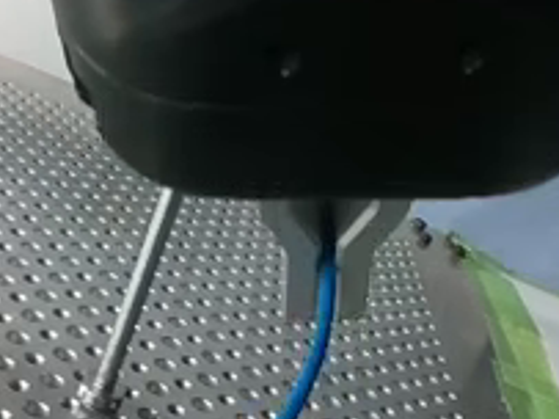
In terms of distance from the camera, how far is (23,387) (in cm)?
31.2

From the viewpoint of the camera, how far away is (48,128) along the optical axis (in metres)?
0.570

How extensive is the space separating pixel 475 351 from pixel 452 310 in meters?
0.050

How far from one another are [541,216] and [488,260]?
244 mm

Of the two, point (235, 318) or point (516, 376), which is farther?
point (516, 376)

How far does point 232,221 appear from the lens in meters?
0.547

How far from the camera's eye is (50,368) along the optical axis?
327 mm

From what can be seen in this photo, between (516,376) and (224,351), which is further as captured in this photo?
(516,376)

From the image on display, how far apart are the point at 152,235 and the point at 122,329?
40 mm

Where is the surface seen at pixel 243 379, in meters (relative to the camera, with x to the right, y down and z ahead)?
(-0.016, 0.077, 0.374)

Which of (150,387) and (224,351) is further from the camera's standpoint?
(224,351)

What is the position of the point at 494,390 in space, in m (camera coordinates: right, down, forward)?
(0.121, 0.102, 0.470)

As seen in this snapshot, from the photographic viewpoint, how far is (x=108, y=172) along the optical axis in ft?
1.771

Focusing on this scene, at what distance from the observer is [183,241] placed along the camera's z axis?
0.488 m

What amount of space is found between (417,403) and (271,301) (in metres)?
0.096

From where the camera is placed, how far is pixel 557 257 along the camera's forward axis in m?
0.877

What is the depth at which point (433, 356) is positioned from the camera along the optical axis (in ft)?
1.575
